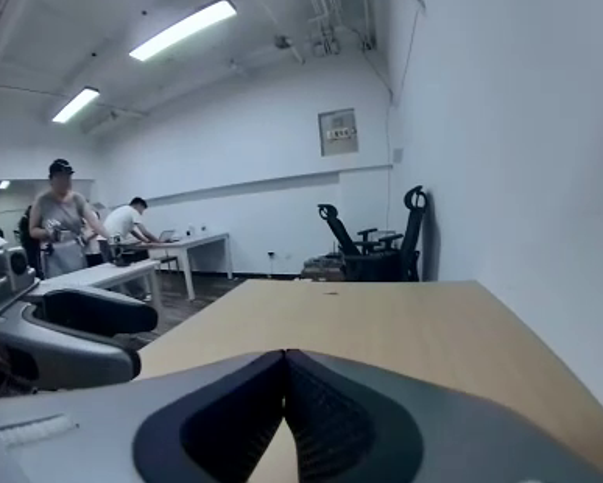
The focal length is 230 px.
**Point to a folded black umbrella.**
not in view

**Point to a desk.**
(173, 248)

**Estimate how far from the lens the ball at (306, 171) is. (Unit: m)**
ball not found

